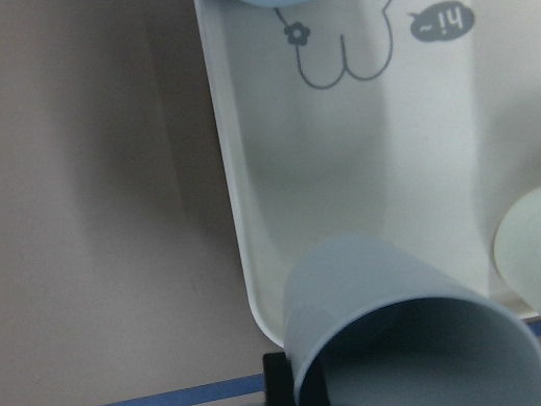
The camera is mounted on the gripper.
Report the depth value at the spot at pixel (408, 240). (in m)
Depth: 0.232 m.
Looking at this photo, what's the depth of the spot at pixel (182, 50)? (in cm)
Close to 20.3 cm.
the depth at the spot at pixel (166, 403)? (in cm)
Looks like 23.8 cm.
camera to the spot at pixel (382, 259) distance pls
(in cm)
It's roughly 18.9 cm from the lens.
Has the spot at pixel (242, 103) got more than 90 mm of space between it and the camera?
yes
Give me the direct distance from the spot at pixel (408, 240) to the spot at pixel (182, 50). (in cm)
The distance is about 13.5 cm.
